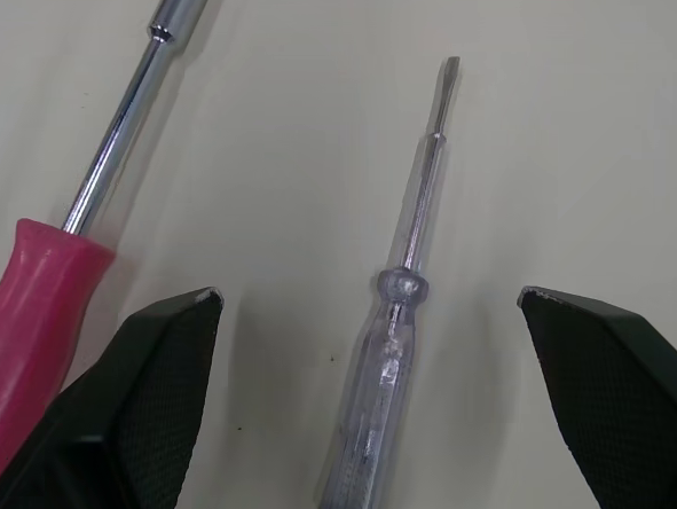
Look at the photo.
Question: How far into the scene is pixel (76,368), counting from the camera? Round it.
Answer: 11 centimetres

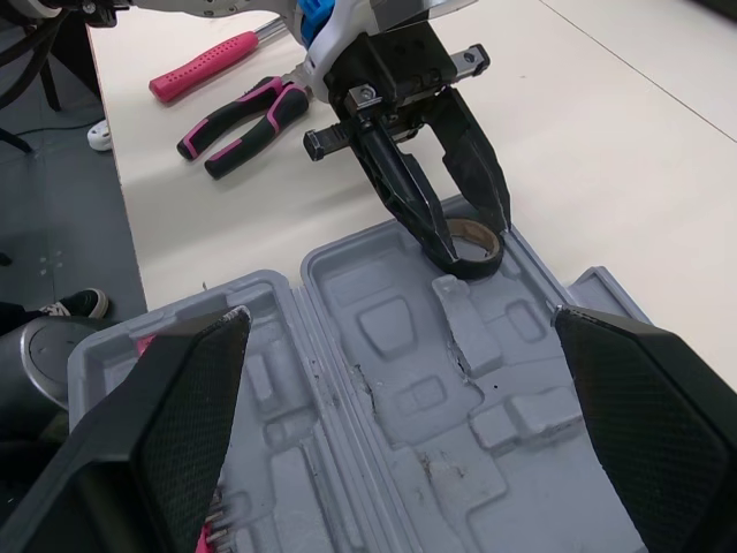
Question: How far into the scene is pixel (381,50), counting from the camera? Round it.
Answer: 19 centimetres

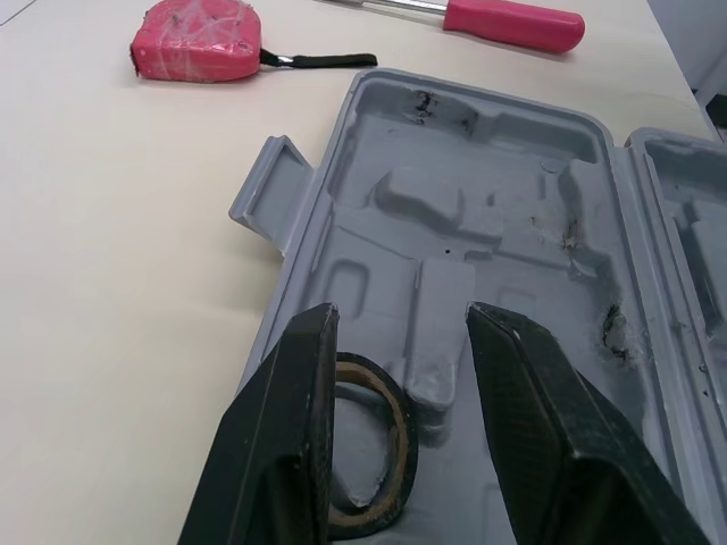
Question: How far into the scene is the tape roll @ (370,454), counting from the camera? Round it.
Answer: 12 centimetres

